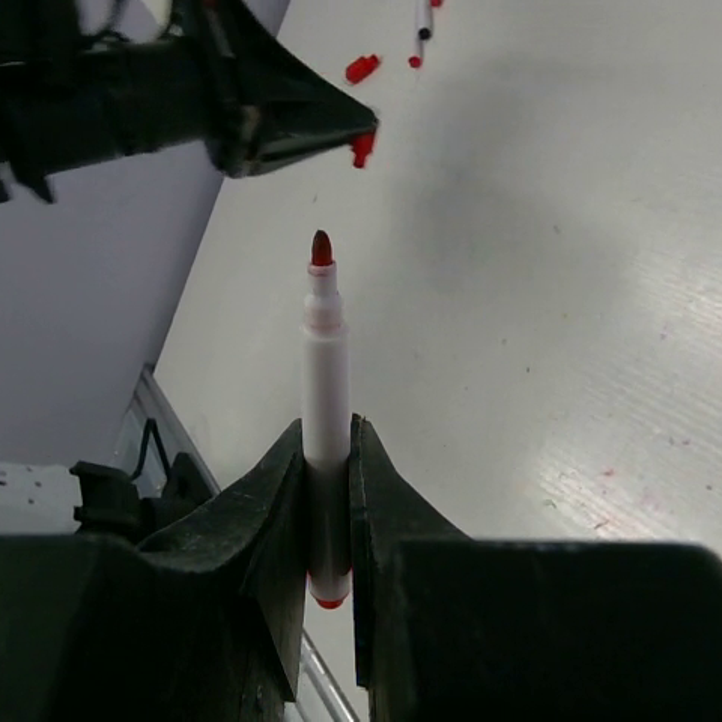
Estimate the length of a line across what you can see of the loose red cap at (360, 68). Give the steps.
Real span ≈ 3.5 cm
Opposite edges: (346, 79), (377, 56)
Apparent span = √((377 - 346)² + (79 - 56)²) = 39 px
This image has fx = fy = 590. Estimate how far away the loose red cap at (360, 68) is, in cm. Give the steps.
Distance from the camera = focal length · real span / apparent span = 590 · 3.5 / 39 = 52.9 cm
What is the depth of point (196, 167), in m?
0.75
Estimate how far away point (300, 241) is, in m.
0.58
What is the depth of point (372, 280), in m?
0.49
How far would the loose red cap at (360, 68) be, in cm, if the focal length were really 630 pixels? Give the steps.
Distance from the camera = focal length · real span / apparent span = 630 · 3.5 / 39 = 56.5 cm
